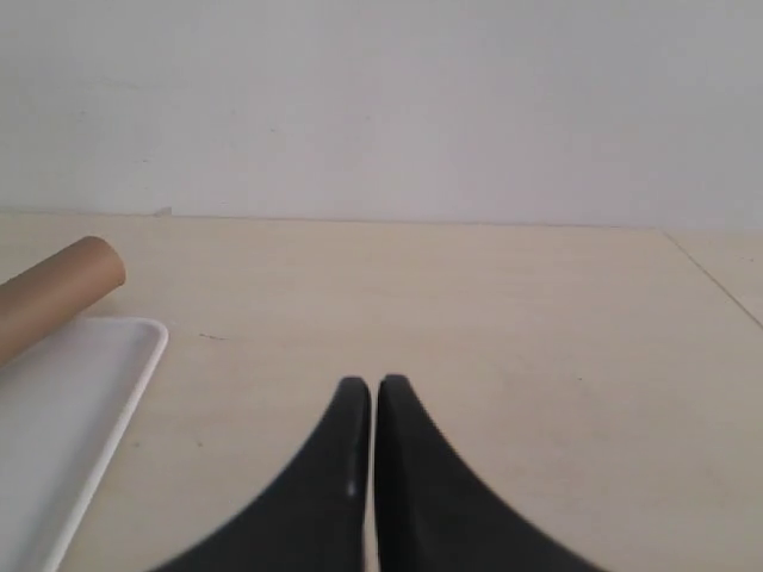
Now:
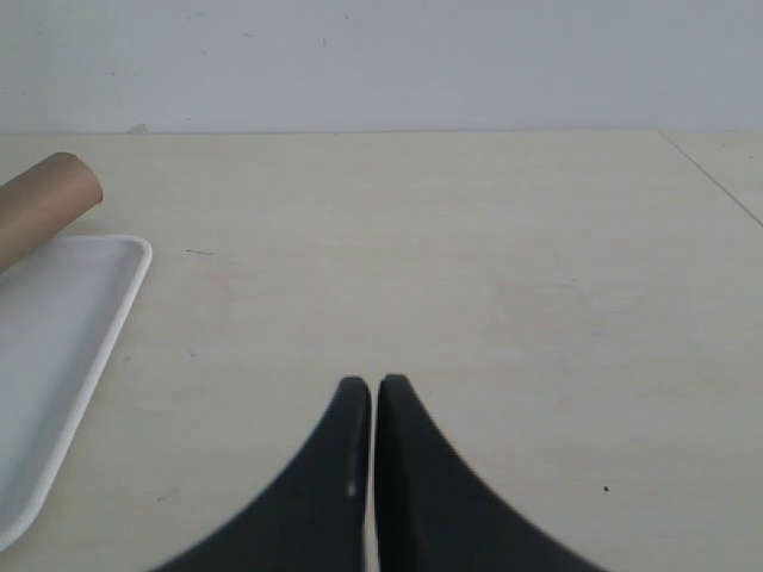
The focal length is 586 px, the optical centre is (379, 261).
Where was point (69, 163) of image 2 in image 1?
[97, 247]
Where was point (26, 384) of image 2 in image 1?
[37, 466]
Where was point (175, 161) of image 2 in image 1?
[196, 245]
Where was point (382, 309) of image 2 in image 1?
hidden
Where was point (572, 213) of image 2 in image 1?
[577, 312]
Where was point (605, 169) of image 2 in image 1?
[608, 269]
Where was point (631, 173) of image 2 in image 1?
[634, 274]
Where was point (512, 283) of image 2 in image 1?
[517, 381]
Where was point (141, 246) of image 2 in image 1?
[157, 329]
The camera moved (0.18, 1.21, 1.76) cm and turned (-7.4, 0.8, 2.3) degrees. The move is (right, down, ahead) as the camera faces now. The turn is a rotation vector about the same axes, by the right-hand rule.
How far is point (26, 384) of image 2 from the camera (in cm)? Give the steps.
Match in image 1: (37, 466)
Lens distortion: small
With the camera's turn undone = (37, 466) rotated by (7.4, -0.8, -2.3) degrees = (46, 399)
Parallax in x = 46 - 26 = 20 px
Pixels from centre = 46 - 379 = -333 px
Depth = (focal length * move right - pixels from centre * move ahead) / parallax = (586 * 0.18 - (-333) * 1.76) / 20 = (105.48 - (-586.08)) / 20 = 691.56 / 20 = 34.6 cm
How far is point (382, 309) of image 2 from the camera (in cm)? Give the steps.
Match in image 1: hidden, so can't triangulate
Estimated depth: about 41.8 cm
